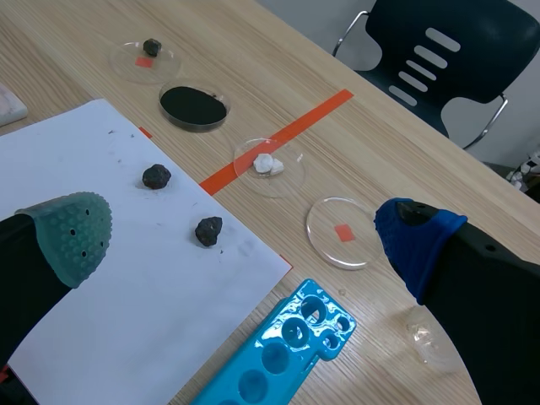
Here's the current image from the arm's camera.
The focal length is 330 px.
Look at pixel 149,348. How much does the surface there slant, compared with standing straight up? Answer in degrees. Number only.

89

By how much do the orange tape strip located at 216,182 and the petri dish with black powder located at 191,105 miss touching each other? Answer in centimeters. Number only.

5

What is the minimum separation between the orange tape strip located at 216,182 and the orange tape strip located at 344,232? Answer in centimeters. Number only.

12

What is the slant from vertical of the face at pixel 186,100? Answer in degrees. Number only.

87

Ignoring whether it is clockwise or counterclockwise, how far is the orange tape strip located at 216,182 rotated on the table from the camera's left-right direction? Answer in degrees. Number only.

49

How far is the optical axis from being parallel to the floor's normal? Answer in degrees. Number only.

37

